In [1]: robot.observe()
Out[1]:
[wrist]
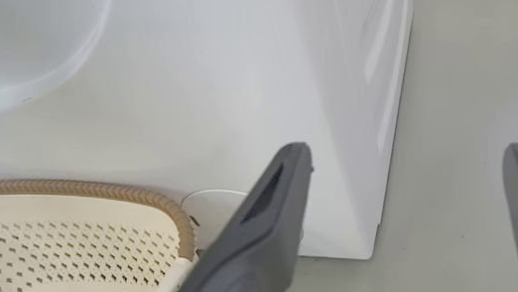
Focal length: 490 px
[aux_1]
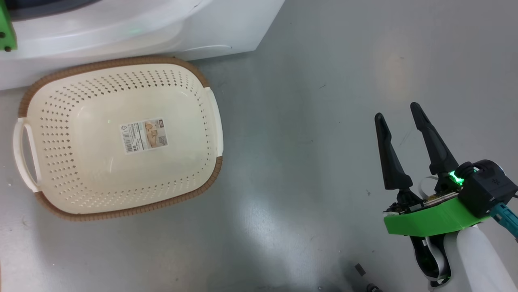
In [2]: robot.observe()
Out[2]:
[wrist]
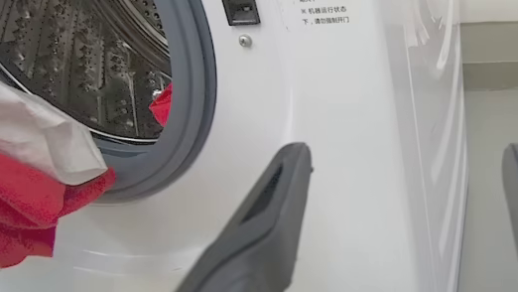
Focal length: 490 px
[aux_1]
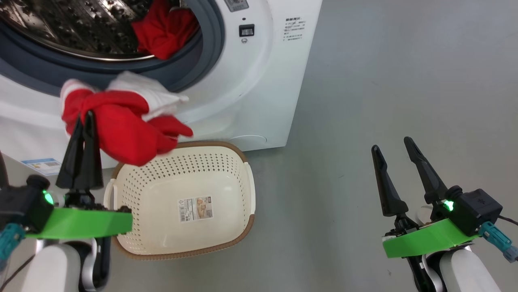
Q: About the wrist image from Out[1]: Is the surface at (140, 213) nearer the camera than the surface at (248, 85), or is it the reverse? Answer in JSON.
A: {"estimate": "surface at (248, 85)"}
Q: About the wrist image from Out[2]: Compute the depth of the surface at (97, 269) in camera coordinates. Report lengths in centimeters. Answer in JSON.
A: {"estimate_cm": 51.7}
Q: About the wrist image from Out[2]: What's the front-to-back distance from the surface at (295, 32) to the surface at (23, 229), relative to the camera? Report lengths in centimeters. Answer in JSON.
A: {"estimate_cm": 5.8}
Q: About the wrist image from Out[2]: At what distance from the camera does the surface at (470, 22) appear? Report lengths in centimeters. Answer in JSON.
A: {"estimate_cm": 98.5}
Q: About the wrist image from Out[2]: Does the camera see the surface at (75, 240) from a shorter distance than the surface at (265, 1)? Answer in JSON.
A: {"estimate": false}
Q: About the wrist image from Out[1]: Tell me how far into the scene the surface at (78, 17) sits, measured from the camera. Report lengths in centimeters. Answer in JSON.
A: {"estimate_cm": 31.1}
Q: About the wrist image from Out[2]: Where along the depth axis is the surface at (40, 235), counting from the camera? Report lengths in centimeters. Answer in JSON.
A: {"estimate_cm": 34.2}
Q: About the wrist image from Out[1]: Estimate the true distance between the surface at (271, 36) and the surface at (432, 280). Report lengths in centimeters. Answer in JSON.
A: {"estimate_cm": 28.3}
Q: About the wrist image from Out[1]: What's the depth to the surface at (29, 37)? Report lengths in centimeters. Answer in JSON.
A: {"estimate_cm": 34.3}
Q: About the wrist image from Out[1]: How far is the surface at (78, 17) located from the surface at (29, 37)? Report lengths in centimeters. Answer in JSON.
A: {"estimate_cm": 5.0}
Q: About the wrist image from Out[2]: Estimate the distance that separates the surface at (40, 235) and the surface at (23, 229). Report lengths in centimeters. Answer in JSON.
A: {"estimate_cm": 1.0}
